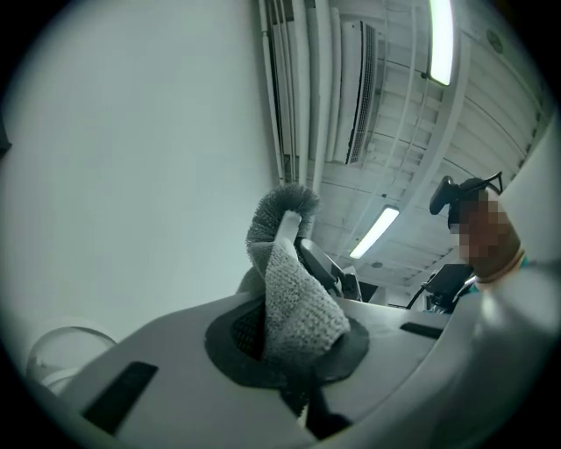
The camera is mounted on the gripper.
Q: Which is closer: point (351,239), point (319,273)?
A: Point (319,273)
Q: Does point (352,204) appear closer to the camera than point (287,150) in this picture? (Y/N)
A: N
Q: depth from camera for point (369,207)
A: About 1.64m
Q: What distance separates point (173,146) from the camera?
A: About 0.44m
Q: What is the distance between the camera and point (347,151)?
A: About 1.07m
